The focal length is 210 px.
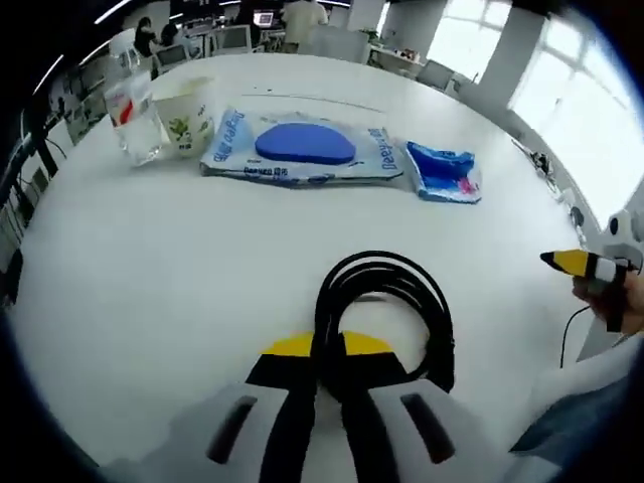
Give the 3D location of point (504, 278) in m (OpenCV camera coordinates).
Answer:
(0.220, 0.049, 0.193)

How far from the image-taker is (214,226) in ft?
0.51

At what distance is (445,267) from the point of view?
182 mm

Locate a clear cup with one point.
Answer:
(132, 122)

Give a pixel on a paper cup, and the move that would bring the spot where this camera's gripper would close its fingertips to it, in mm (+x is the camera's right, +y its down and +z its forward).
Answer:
(183, 119), offset (-140, -168, 23)

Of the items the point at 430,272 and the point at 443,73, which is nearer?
the point at 430,272

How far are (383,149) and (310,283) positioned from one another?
0.578ft

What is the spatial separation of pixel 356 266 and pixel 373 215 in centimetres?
6.5

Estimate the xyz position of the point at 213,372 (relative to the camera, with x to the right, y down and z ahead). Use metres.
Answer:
(-0.073, 0.085, 0.100)

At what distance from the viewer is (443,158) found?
9.37 inches

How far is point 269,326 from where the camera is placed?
0.415ft

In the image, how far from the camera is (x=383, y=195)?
21.4 centimetres

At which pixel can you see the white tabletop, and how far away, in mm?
(151,262), 126 mm

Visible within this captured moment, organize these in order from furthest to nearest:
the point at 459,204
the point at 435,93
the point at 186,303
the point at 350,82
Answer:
the point at 435,93, the point at 350,82, the point at 459,204, the point at 186,303

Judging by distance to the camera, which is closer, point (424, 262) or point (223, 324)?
point (223, 324)

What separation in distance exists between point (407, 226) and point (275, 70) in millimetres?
538

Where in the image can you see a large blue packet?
(302, 157)

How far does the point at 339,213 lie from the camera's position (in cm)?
18.9

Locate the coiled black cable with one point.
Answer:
(382, 307)

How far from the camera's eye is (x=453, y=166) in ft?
0.81

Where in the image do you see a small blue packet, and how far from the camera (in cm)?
(443, 173), 25.3 cm

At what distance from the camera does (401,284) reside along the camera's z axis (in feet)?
0.49

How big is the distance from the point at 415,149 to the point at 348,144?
0.08m
